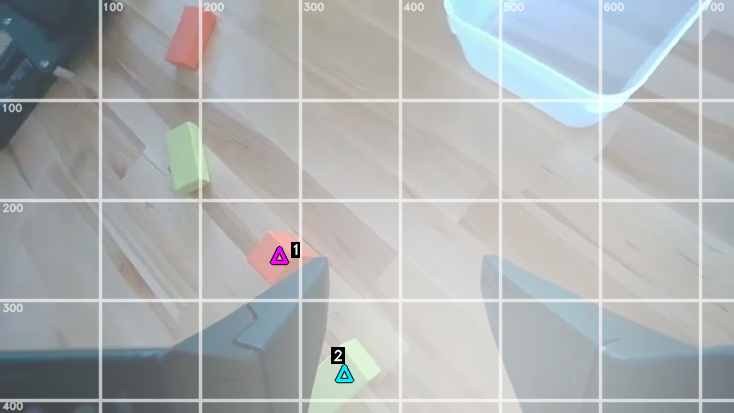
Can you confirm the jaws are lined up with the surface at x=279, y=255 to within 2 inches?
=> Nope
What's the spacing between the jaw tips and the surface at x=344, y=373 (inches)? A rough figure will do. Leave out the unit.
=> 7
